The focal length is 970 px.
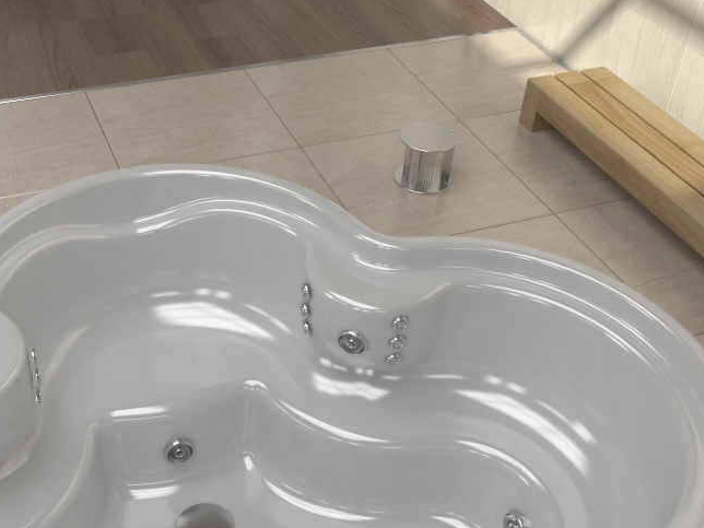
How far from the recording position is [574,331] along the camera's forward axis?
7.60 feet

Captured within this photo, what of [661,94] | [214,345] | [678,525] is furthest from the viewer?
[661,94]

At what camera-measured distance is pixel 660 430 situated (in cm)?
214

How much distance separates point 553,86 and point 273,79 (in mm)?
840

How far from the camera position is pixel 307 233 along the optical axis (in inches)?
96.7

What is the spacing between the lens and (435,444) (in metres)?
2.41

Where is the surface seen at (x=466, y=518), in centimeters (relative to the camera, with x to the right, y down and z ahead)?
(29, 65, 250)

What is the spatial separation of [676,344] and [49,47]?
2.10 meters

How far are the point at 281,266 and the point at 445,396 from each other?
21.4 inches

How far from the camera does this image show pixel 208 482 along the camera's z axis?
2.54m

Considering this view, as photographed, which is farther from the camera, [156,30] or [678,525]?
[156,30]

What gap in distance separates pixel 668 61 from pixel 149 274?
1559 millimetres

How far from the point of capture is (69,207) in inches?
95.8

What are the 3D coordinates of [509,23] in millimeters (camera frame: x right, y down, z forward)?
(548, -838, 3435)

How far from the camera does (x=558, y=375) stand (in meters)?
2.41

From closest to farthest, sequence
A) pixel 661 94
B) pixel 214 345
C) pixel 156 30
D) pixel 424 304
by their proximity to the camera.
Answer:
pixel 424 304 < pixel 214 345 < pixel 661 94 < pixel 156 30

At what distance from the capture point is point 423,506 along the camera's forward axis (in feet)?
8.24

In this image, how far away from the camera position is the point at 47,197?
7.81 feet

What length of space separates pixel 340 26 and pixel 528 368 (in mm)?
1466

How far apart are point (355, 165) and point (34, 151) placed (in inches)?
34.3

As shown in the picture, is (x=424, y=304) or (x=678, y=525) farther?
(x=424, y=304)

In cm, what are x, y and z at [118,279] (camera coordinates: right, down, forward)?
(-63, 4, 260)

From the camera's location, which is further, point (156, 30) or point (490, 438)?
point (156, 30)
